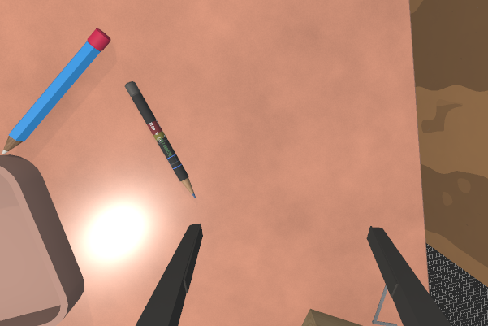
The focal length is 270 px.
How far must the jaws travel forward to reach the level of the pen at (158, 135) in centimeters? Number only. 8.1
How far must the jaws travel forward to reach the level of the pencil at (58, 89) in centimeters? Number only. 8.3
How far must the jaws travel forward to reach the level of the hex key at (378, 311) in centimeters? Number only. 4.8
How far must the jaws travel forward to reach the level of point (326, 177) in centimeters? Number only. 8.9
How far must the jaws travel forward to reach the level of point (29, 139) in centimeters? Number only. 7.7
